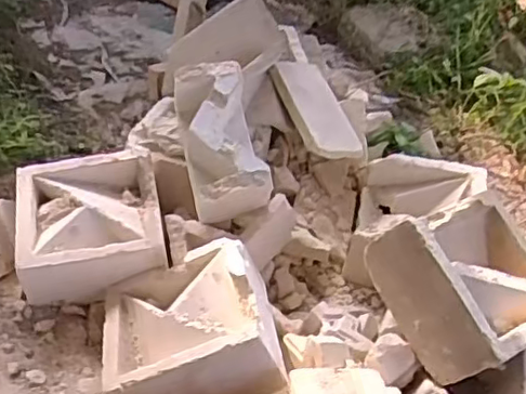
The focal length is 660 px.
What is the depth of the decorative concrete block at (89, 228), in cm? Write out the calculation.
Endpoints: (88, 155), (88, 302)
Real size ≈ 21.2 cm
Size in the image = 302 - 155 = 147 px
Depth = focal length * real size / size in the image = 660 * 21.2 / 147 = 95.2 cm
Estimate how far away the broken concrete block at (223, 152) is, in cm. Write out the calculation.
Endpoints: (200, 63), (234, 218)
Real size ≈ 22.9 cm
Size in the image = sqrt((234 - 200)^2 + (218 - 63)^2) = 159 px
Depth = focal length * real size / size in the image = 660 * 22.9 / 159 = 95.1 cm
